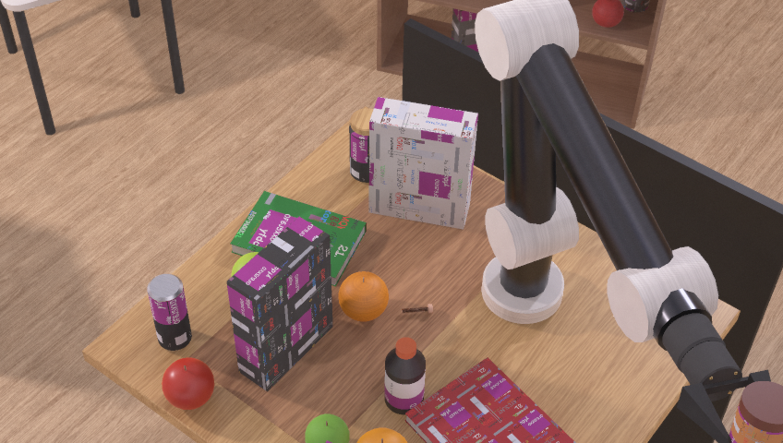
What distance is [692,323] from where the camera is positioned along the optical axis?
5.121 ft

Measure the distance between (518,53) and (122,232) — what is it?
1.774 m

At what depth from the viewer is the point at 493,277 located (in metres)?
1.988

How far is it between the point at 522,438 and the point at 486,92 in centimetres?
72.2

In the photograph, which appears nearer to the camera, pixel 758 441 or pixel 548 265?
pixel 758 441

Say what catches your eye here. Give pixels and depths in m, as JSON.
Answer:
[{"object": "bottle", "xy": [404, 377], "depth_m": 1.782}, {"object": "can", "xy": [169, 312], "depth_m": 1.848}]

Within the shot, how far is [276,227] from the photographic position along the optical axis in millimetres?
2068

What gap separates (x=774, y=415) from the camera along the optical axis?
4.583 ft

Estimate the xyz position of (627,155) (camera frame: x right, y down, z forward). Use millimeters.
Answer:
(408, -114, 2132)

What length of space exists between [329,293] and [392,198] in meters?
0.264

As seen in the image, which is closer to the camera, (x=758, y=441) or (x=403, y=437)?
(x=758, y=441)

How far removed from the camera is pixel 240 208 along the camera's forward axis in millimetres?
3238

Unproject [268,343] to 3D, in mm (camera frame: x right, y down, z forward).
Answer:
(-180, 179, 1799)

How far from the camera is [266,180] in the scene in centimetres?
330.5

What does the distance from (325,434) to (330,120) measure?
180.1 cm

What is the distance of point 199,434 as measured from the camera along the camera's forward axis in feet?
5.992

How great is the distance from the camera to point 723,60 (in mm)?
3657

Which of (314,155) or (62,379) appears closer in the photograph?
(314,155)
